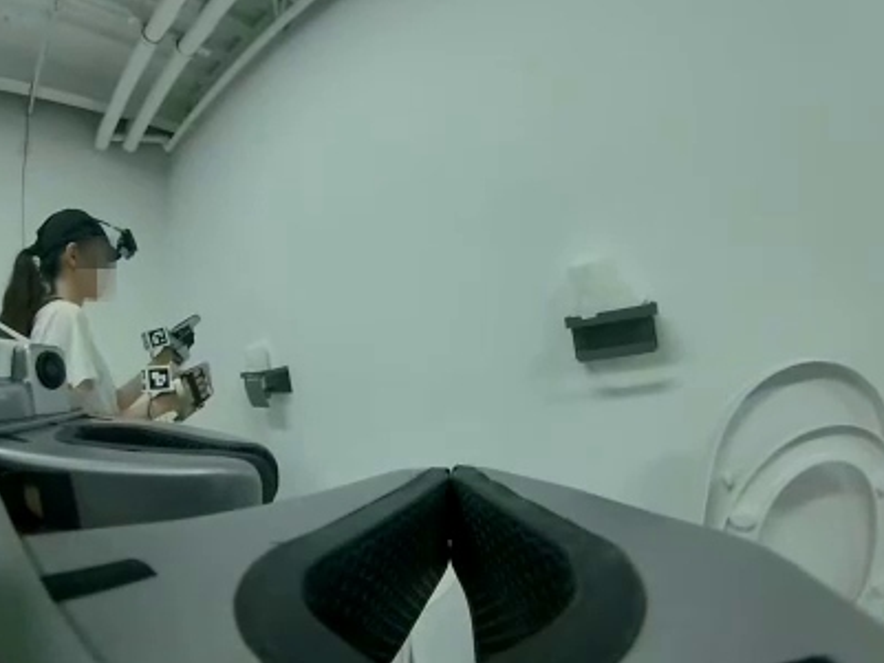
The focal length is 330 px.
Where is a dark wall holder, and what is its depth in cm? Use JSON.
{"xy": [613, 335], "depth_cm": 60.4}
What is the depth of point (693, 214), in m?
0.551
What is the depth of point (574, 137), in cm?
64.7
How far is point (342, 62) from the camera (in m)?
0.946
